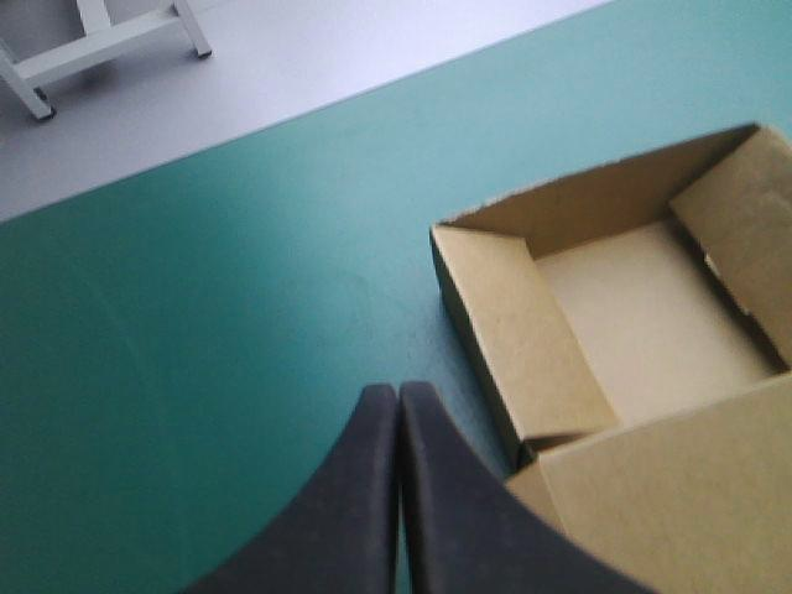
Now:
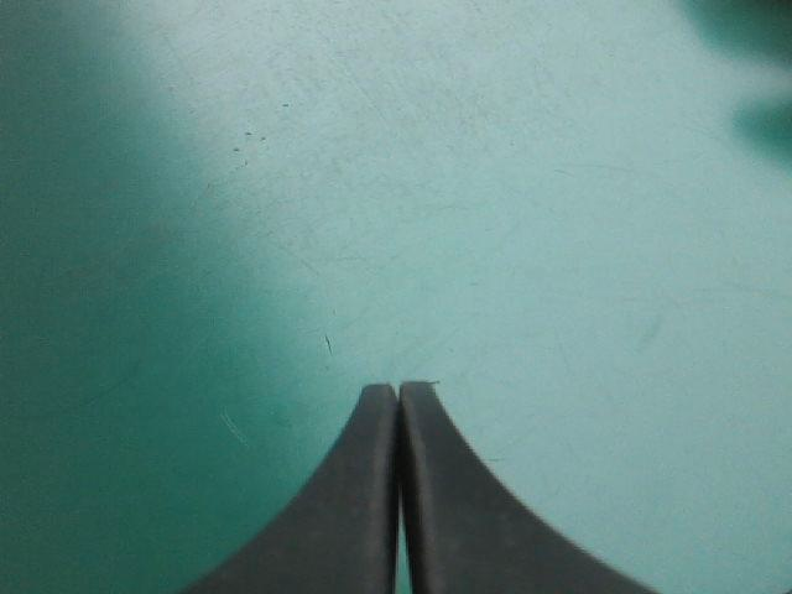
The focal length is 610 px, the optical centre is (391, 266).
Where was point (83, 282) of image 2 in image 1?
out of view
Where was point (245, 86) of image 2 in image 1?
hidden
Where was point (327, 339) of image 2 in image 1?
out of view
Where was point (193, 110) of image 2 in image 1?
hidden
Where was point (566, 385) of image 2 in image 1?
out of view
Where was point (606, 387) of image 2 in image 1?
out of view
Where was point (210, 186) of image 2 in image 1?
hidden
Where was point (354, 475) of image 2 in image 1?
on the gripper
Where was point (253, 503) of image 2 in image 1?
out of view
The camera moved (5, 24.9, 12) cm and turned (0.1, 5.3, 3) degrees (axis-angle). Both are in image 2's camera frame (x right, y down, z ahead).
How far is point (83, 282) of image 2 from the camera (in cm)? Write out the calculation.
Same point in image 1: out of view, so can't triangulate
Estimated depth ≈ 31.9 cm
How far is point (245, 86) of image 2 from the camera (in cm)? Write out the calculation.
Same point in image 1: hidden, so can't triangulate
Estimated depth ≈ 39.0 cm
